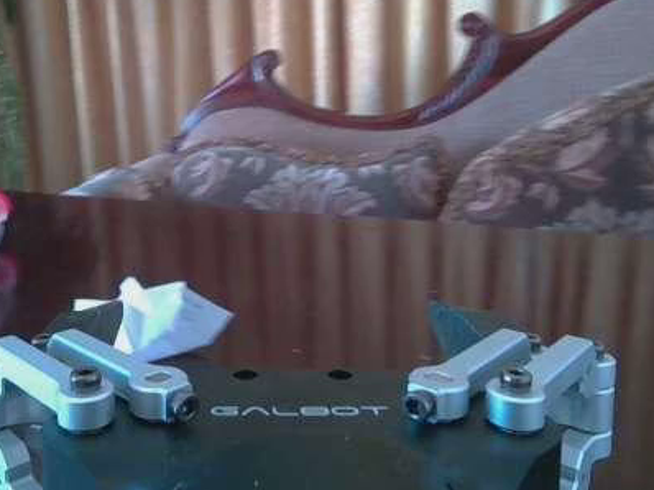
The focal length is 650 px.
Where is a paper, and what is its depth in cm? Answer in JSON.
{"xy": [166, 321], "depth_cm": 33.5}
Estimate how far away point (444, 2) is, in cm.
214.5
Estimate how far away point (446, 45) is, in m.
2.172
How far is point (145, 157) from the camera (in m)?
2.691
